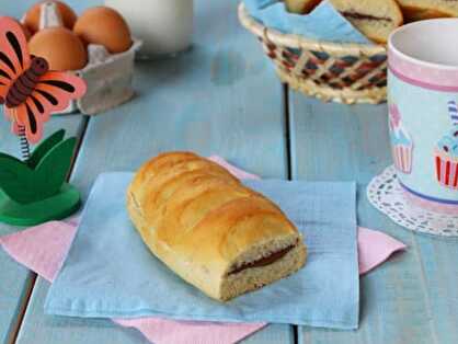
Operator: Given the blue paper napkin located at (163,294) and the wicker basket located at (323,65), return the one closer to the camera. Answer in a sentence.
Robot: Of the blue paper napkin located at (163,294) and the wicker basket located at (323,65), the camera is closer to the blue paper napkin.
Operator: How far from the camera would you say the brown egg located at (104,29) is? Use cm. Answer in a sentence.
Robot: The brown egg located at (104,29) sits 99.5 cm from the camera.
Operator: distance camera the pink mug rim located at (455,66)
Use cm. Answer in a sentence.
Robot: In camera coordinates, the pink mug rim located at (455,66) has a depth of 84.6 cm.
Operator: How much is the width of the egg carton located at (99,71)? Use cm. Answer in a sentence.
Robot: The egg carton located at (99,71) has a width of 9.5 cm.
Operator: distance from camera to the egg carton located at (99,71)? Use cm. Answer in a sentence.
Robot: The egg carton located at (99,71) sits 97.7 cm from the camera.
